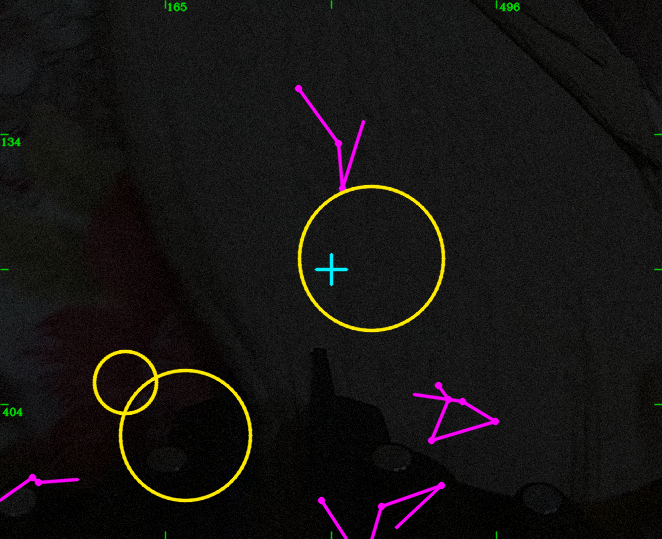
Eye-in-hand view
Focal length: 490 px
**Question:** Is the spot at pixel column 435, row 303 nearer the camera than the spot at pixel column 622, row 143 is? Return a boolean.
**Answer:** True

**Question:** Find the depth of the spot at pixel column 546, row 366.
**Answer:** In camera coordinates, the spot at pixel column 546, row 366 has a depth of 18.6 centimeters.

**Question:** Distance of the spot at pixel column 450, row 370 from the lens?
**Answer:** The z-distance from the camera to the spot at pixel column 450, row 370 is 15.4 centimeters.

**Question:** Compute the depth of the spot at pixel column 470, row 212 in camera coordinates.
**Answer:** The z-distance from the camera to the spot at pixel column 470, row 212 is 17.7 centimeters.

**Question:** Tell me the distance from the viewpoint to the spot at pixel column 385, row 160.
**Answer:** From where the picture was taken, the spot at pixel column 385, row 160 is about 15.7 centimeters away.

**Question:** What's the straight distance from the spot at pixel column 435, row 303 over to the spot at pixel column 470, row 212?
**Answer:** The straight-line distance between the spot at pixel column 435, row 303 and the spot at pixel column 470, row 212 is 4.3 centimeters.

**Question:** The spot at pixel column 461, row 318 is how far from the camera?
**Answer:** The spot at pixel column 461, row 318 is at a depth of 16.1 centimeters.

